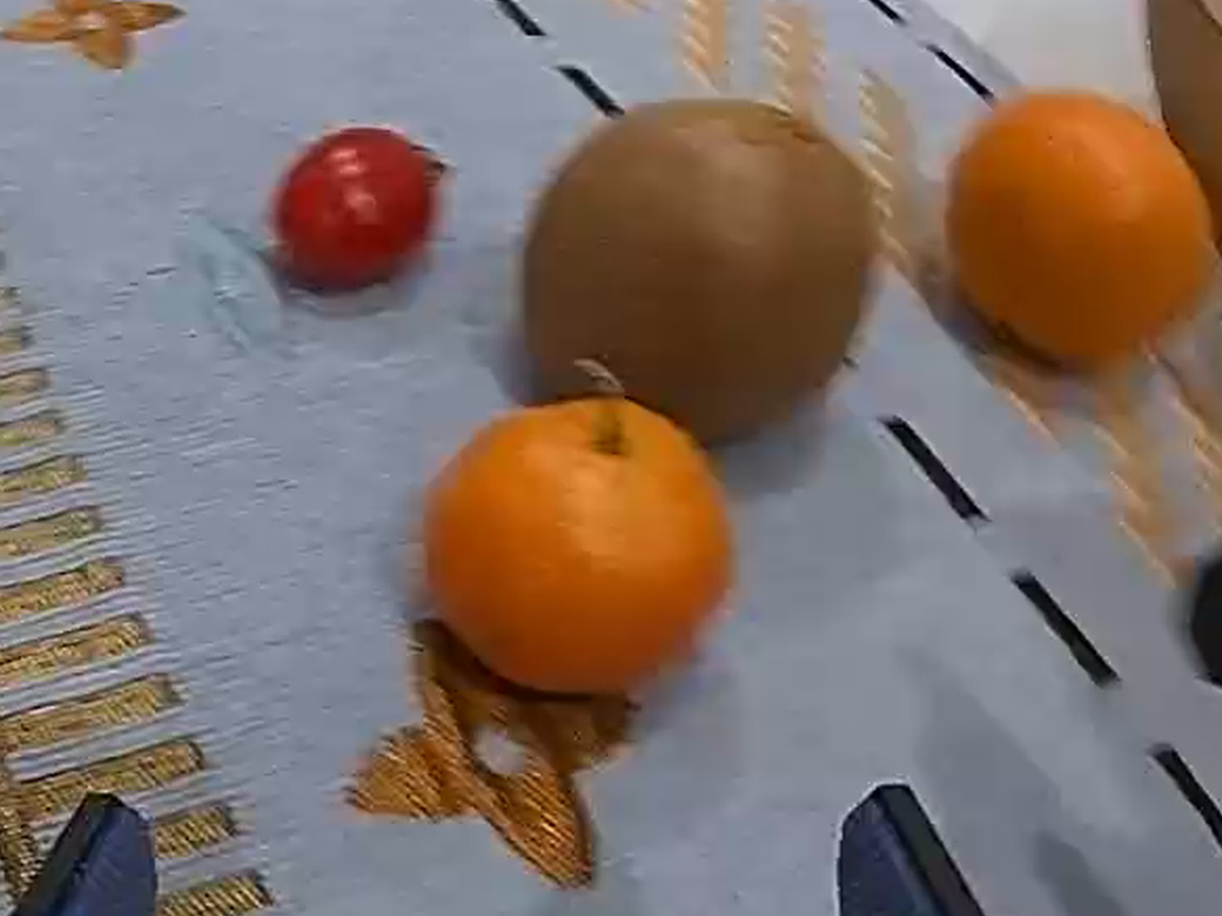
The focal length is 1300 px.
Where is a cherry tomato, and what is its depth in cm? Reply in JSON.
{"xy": [357, 202], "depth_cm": 21.8}
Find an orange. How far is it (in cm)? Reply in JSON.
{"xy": [1078, 229], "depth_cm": 22.8}
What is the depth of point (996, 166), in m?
0.239
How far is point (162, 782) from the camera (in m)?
0.164
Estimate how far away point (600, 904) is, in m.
0.164
